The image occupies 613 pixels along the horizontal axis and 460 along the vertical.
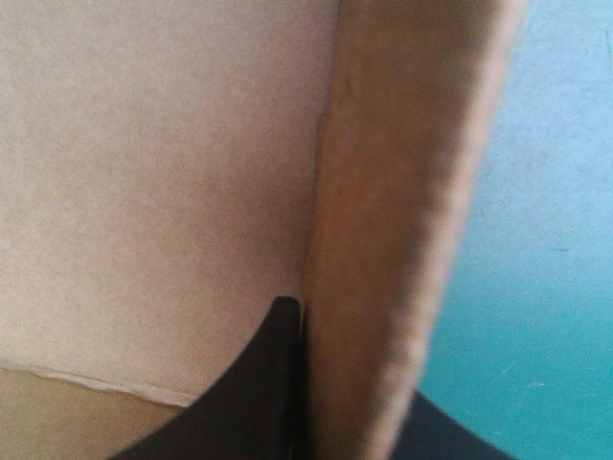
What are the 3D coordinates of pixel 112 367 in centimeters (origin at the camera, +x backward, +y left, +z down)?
(-19.2, 7.7, 6.4)

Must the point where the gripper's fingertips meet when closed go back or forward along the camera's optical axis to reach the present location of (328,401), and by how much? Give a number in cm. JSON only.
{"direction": "back", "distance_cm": 3.5}

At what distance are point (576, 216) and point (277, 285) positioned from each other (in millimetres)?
104

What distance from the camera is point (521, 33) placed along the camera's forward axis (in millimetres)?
141

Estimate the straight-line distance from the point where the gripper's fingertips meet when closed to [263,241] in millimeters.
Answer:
53

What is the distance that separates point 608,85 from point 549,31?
25 mm

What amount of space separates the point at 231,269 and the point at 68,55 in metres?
0.09

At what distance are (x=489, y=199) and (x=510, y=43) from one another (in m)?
0.05

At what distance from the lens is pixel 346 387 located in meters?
0.08

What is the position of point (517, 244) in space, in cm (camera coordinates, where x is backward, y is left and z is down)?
(-16.3, -7.3, 1.3)

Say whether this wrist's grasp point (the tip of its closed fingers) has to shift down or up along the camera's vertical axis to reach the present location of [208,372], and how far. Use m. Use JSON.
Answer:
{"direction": "down", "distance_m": 0.033}

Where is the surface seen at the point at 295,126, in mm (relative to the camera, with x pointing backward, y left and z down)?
(-155, 3, -27)

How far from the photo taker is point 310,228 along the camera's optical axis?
0.16 meters

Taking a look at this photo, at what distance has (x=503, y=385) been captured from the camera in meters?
0.18

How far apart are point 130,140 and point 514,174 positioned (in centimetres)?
12.8

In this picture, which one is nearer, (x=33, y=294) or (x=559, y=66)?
(x=559, y=66)

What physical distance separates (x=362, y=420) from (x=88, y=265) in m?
0.14

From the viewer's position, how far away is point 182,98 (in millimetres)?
154

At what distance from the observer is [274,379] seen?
8.1 centimetres

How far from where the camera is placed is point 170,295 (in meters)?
0.18

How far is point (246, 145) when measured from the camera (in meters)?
0.16

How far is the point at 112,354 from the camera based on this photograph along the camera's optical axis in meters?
0.19

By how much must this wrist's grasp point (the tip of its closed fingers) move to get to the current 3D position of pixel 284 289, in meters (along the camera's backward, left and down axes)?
(-0.052, 0.009, -0.002)

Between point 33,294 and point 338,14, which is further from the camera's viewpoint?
point 33,294
